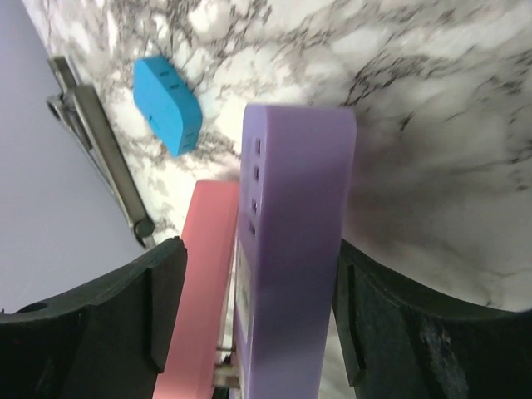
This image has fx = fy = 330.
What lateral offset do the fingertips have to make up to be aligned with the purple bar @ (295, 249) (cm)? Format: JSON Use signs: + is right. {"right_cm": 1.5}
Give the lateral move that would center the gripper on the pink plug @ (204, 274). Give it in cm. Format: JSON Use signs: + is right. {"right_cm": -2.7}
